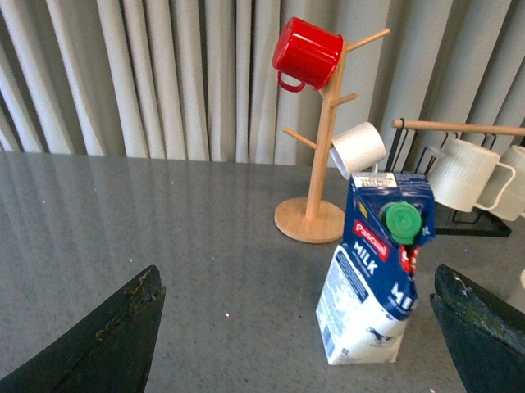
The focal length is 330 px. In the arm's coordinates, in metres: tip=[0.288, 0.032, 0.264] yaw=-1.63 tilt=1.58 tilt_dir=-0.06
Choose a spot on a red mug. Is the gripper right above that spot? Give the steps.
Red mug: at (305, 53)
Spot straight below the gripper: below the picture
Error right in the picture ≈ 0.040 m
Error up in the picture ≈ 0.350 m
Picture right, in the arm's axes = (cos(yaw), sin(yaw)) = (cos(-1.63), sin(-1.63)) = (-0.059, -0.998)
Picture up, in the arm's axes = (-sin(yaw), cos(yaw)) = (0.998, -0.059)
Move = error right · picture right + error up · picture up = 0.040 · (-0.059, -0.998) + 0.350 · (0.998, -0.059) = (0.347, -0.061) m
New position = tip + move = (0.288, 0.032) + (0.347, -0.061) = (0.635, -0.029) m
Length of the move = √(0.347² + (-0.061)²) = 0.352 m
Lined up (within 0.02 m)? 0.352 ≥ 0.02, so no
